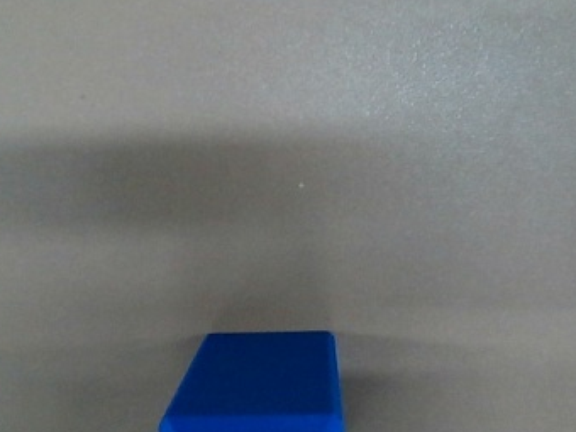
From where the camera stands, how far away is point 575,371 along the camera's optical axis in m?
0.224

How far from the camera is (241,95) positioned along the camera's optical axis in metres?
0.217

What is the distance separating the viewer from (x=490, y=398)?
8.91 inches

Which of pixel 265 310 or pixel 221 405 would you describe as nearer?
pixel 221 405

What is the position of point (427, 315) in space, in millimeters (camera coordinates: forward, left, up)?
(224, -48, -35)

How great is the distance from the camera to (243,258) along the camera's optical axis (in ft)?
0.733

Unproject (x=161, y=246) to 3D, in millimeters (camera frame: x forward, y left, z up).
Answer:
(224, 43, -11)

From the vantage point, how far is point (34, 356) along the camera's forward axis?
0.757 feet

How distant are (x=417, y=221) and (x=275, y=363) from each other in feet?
0.223

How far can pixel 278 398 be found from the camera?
17.2 cm

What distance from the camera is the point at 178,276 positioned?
22.5cm

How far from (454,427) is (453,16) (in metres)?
0.141

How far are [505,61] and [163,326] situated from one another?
0.145 m

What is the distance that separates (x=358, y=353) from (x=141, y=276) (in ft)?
0.261

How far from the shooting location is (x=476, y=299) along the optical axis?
8.74 inches

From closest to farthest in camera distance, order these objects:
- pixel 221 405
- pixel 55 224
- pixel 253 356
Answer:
pixel 221 405 → pixel 253 356 → pixel 55 224

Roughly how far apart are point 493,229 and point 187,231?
104 mm

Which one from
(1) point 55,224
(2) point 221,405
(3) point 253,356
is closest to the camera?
(2) point 221,405

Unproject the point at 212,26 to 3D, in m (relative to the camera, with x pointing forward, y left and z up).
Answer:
(0.214, 0.024, 0.061)

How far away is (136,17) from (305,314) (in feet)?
0.369

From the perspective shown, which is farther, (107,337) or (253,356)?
(107,337)

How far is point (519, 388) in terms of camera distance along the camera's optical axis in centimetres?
22.6
